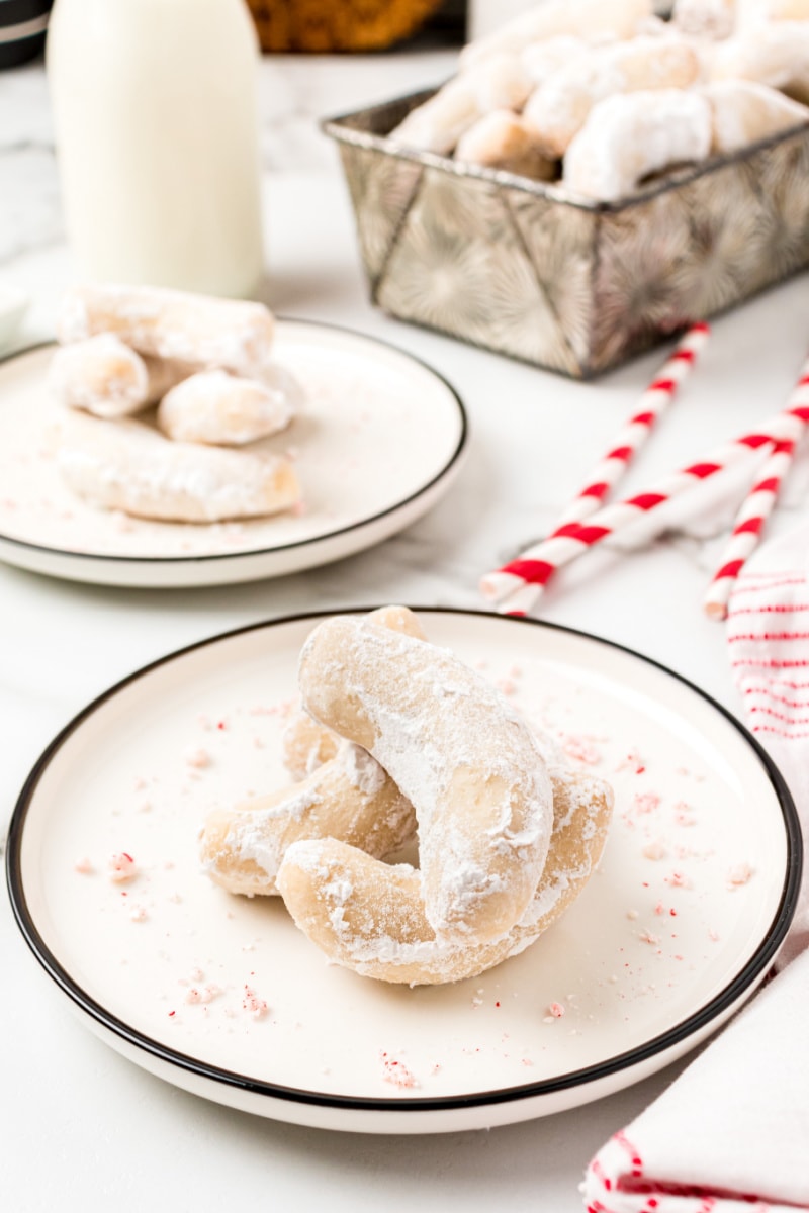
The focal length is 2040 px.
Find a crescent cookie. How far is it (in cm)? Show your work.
Position in the image: (394, 904)
Opposite edges: (302, 930), (601, 853)
Size in the image = √((601 - 302)² + (930 - 853)²) = 309 px
Real size ≈ 6.4 cm
Depth = focal length × real size / size in the image = 2040 × 6.4 / 309 = 42.3 cm
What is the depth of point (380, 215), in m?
0.724
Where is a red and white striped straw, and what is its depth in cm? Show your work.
Position in the image: (618, 450)
Opposite edges: (497, 598), (710, 329)
Size in the image = √((710 - 497)² + (598 - 329)²) = 343 px
Real size ≈ 11.0 cm
Depth = focal length × real size / size in the image = 2040 × 11.0 / 343 = 65.4 cm
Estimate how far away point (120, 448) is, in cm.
58.7
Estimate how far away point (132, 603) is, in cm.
57.6
